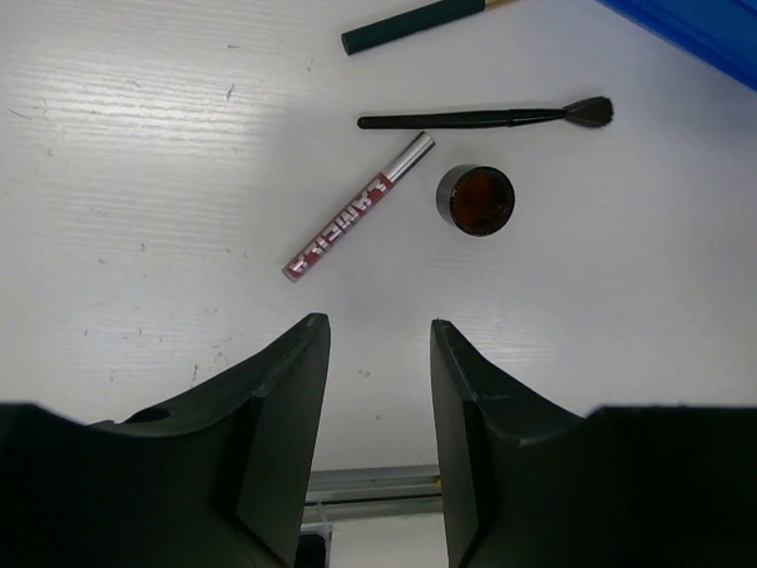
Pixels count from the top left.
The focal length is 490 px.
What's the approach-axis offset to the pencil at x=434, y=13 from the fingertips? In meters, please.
0.233 m.
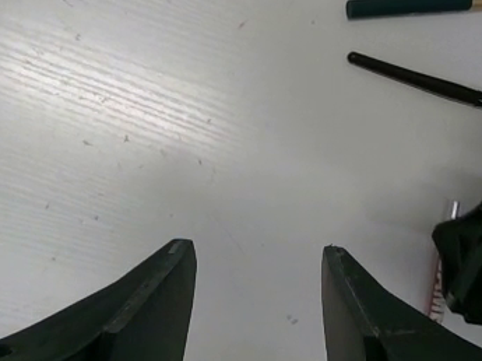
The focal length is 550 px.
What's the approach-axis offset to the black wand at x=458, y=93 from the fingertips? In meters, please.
0.233 m.
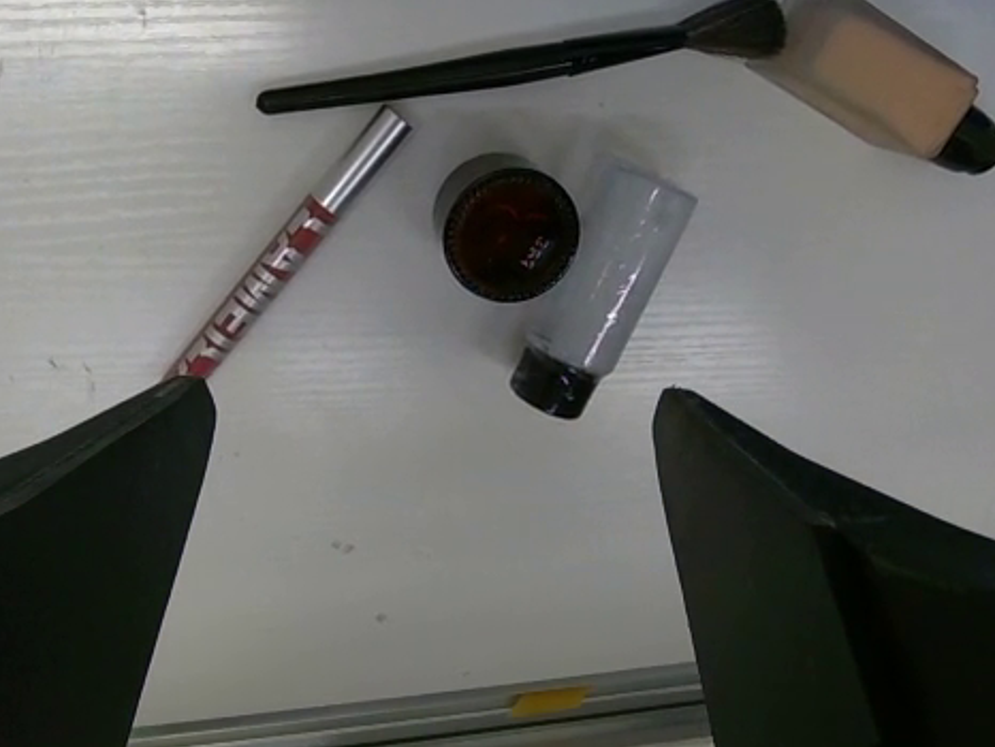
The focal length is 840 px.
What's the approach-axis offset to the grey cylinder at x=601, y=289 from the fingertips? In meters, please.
0.105 m.
